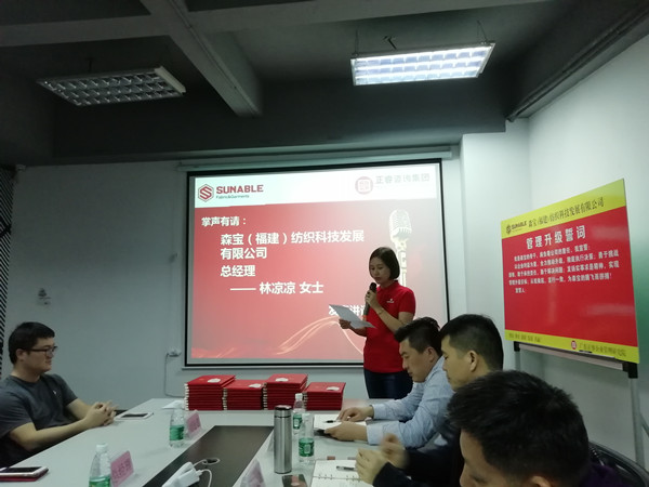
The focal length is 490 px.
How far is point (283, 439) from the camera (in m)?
1.684
